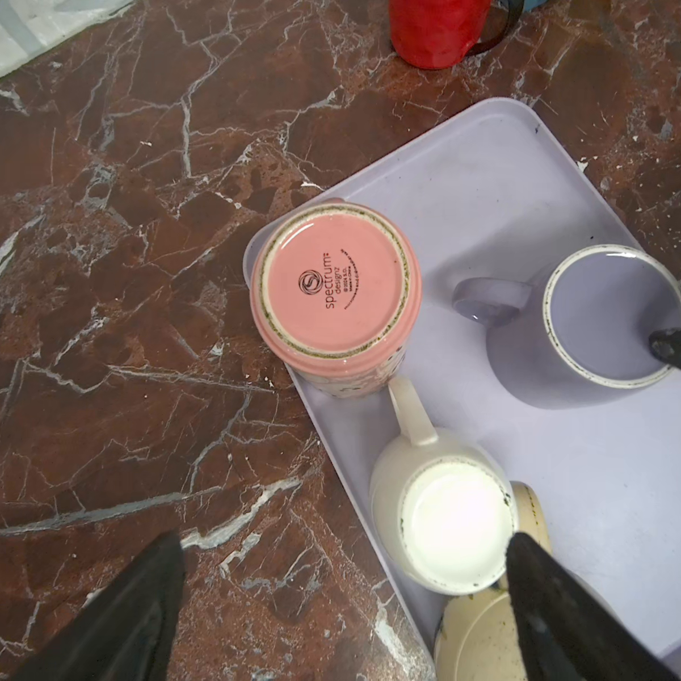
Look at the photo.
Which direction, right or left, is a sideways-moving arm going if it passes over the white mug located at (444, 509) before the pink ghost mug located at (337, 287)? Left
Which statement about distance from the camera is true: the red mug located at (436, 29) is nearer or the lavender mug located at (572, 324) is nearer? The lavender mug is nearer
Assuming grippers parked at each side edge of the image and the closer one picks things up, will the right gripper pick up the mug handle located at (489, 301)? Yes
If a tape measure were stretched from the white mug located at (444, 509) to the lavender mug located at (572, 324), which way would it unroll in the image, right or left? Right
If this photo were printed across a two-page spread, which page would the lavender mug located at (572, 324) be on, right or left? Right
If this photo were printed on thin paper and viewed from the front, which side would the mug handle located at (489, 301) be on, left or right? Right
